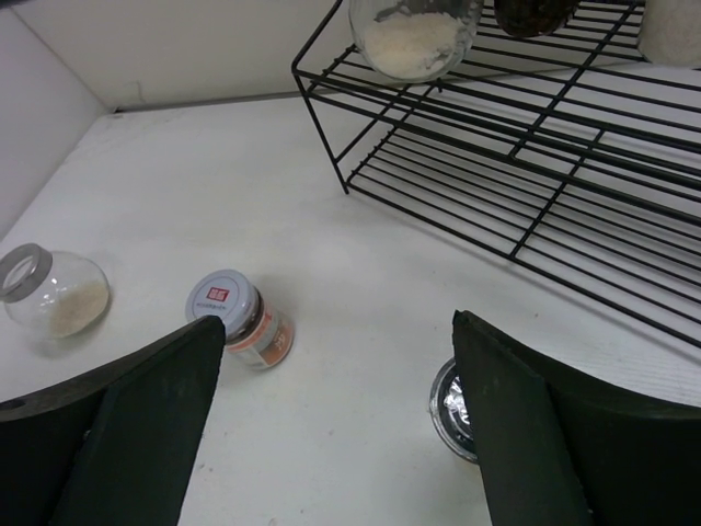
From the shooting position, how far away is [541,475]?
0.081 metres

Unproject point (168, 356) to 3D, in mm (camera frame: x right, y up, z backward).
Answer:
(-45, -22, -105)

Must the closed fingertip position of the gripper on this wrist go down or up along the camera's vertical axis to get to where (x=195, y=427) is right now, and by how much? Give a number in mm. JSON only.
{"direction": "down", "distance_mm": 27}

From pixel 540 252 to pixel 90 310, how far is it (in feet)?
1.659

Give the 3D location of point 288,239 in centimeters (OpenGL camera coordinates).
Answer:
(-7.5, 3.1, -50.8)

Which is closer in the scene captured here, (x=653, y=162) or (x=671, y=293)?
(x=671, y=293)

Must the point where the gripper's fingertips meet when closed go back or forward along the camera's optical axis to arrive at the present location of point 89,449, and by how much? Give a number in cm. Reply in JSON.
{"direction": "back", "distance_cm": 7.5}

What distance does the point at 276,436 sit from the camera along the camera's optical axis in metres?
0.385

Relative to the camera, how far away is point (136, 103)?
81.7 cm

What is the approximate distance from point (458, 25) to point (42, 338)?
59.1 cm

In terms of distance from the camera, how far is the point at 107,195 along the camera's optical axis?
67.5 cm

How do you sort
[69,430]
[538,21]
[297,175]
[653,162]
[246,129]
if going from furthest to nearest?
1. [246,129]
2. [297,175]
3. [653,162]
4. [538,21]
5. [69,430]

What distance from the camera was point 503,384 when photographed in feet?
0.332

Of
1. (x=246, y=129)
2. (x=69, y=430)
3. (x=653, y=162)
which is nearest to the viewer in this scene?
(x=69, y=430)

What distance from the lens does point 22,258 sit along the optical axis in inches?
19.01

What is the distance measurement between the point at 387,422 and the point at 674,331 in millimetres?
236

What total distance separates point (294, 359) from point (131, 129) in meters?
0.589

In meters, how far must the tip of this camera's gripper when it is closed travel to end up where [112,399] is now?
0.079

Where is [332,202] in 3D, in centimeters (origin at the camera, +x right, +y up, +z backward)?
(-2.4, 7.7, -52.0)

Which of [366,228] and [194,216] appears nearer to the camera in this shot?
[366,228]

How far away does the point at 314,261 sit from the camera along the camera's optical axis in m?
0.479

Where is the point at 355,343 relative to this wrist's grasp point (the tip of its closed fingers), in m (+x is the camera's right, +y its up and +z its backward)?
(0.008, -0.054, -0.262)

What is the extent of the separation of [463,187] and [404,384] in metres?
0.223

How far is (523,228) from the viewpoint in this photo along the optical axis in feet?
1.368

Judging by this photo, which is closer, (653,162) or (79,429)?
(79,429)

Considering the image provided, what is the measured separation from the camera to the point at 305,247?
49.4 centimetres

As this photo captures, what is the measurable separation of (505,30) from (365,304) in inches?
10.70
